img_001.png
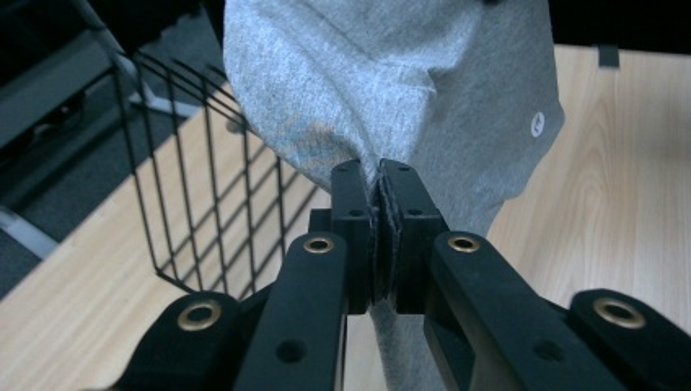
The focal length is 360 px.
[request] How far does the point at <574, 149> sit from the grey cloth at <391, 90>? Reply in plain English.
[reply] Estimated: 30.2 cm.
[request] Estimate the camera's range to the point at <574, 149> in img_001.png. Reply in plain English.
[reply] Looks like 35.5 cm.
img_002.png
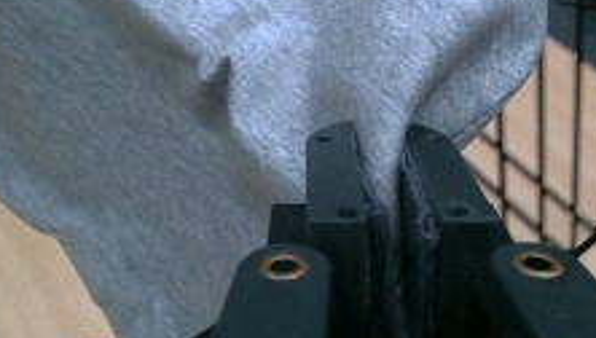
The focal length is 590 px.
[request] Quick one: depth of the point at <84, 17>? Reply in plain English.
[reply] The depth is 17.6 cm.
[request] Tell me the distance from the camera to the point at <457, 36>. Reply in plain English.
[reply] Somewhere near 10.3 cm.
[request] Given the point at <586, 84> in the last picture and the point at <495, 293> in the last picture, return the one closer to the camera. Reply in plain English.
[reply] The point at <495, 293> in the last picture is the nearer one.
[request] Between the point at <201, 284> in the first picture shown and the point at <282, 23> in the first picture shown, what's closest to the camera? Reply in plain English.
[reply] The point at <282, 23> in the first picture shown is nearer.
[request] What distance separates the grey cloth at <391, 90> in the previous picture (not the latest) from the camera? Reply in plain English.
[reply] Its depth is about 14.1 cm.
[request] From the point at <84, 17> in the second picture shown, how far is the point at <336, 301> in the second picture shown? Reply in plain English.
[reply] 13.5 cm or so.
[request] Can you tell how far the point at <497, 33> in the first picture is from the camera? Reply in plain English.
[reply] I'd estimate 17.4 cm.
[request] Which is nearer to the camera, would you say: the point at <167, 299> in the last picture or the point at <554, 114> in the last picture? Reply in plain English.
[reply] Going with the point at <167, 299> in the last picture.
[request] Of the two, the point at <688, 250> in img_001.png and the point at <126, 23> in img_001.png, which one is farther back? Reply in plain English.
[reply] The point at <126, 23> in img_001.png sits farther back.
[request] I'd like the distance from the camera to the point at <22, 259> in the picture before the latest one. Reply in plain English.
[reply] 124.7 cm or so.
